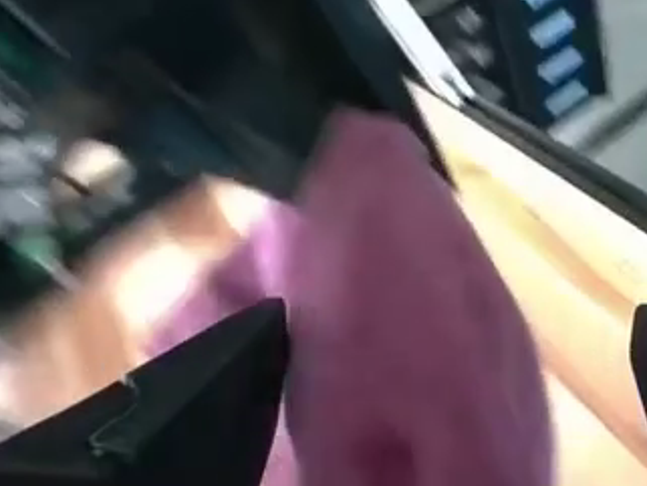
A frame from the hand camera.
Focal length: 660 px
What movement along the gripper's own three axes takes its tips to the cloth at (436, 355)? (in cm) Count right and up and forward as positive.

[-0.7, -0.4, +0.0]

